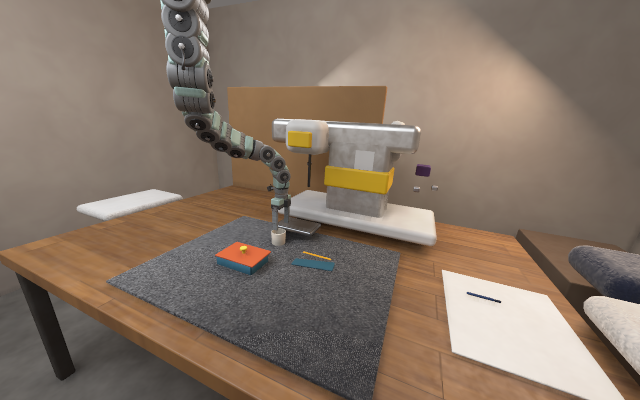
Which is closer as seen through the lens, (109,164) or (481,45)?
(481,45)

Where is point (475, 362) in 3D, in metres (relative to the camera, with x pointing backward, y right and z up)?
(-0.638, 0.419, -0.438)

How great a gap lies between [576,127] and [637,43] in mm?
589

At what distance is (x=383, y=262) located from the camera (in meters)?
1.06

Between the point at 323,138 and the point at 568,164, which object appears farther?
the point at 568,164

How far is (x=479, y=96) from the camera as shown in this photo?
6.755 feet

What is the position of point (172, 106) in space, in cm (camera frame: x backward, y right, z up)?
(-269.8, -168.3, 106.7)

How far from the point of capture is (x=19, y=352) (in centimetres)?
136.0

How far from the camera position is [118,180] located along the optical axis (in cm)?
232.8

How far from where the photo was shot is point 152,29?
2.38 m

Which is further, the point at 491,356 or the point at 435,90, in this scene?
the point at 435,90

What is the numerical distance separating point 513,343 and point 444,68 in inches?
86.39

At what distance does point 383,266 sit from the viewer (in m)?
1.03

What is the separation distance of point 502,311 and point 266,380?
2.624ft

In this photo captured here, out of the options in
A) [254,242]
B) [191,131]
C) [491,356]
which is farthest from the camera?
[191,131]

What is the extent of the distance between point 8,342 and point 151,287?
150.2 cm

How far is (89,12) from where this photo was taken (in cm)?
194.2

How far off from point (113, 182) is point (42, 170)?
48.0 centimetres

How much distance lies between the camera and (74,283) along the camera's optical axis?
0.85m

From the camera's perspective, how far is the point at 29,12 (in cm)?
166.2

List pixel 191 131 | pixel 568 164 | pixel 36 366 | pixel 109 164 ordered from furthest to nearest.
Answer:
pixel 191 131
pixel 109 164
pixel 568 164
pixel 36 366

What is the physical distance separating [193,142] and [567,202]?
3932 mm

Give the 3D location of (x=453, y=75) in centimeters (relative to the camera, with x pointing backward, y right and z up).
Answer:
(-209.2, 118.1, 110.2)
